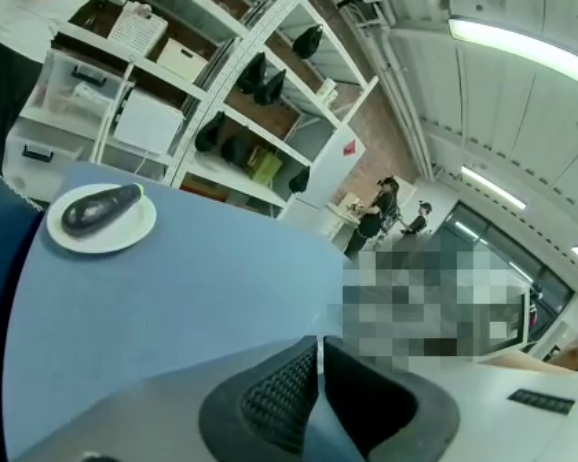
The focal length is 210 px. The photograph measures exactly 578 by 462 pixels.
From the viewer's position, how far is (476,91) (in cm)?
149.9

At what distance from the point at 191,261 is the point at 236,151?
44.58 inches

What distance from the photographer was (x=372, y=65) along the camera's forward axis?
1985 millimetres

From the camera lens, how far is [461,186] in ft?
12.077

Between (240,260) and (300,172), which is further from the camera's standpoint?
(300,172)

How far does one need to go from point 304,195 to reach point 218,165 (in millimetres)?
803

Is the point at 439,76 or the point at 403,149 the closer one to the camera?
the point at 439,76

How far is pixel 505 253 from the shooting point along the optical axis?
2960 mm

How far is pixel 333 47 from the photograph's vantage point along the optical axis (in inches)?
46.74

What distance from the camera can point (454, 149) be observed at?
2.820 m

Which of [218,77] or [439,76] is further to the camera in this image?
[439,76]

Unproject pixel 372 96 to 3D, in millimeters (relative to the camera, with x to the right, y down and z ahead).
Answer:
(1044, -1774, 2319)

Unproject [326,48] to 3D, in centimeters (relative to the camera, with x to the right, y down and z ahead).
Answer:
(24.5, -137.8, 126.1)

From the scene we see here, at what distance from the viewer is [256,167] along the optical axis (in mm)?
1783

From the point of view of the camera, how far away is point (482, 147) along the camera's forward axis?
2.184 meters

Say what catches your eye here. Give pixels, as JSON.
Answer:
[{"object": "plate", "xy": [110, 242]}]

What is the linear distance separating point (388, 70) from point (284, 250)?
254.1 cm

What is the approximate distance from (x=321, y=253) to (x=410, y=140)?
11.838ft
